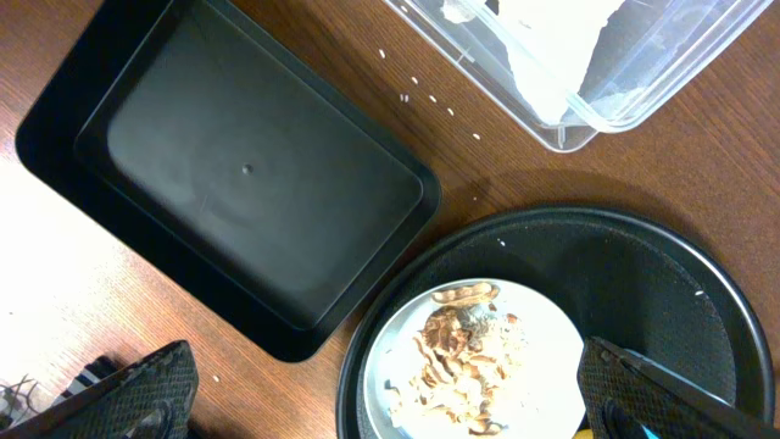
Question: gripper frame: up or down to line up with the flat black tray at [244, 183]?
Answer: down

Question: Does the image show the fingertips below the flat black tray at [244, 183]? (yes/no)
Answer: yes

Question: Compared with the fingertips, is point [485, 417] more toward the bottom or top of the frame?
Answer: bottom

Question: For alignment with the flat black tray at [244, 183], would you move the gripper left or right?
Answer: left

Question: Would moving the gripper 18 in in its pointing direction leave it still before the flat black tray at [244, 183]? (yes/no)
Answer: no

